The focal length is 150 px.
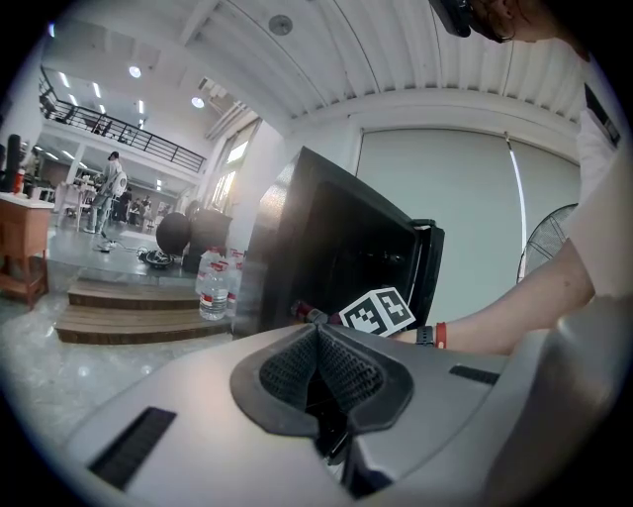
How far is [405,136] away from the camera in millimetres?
1434

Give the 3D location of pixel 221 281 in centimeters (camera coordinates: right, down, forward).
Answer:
(-90.2, 27.6, 126.4)

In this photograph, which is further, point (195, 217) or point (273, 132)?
point (273, 132)

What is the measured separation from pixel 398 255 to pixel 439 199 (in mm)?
1395

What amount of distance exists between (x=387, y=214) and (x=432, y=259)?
0.631 ft

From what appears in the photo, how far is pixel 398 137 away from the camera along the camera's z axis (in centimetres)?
148.0

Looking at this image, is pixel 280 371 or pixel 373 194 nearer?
pixel 280 371

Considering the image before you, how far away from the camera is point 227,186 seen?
3752mm

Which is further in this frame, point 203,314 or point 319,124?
point 319,124

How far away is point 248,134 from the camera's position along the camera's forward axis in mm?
3952

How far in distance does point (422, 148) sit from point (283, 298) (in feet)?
6.992

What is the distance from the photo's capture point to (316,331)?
10.0 centimetres

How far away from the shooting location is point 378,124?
155.8 centimetres

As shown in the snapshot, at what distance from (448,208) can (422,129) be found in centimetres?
113.5

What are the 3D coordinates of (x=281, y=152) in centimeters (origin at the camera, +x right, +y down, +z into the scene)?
(-58.8, -169.2, 220.2)

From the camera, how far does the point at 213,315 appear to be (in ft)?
3.843

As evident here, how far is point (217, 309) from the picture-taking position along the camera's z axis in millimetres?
1199
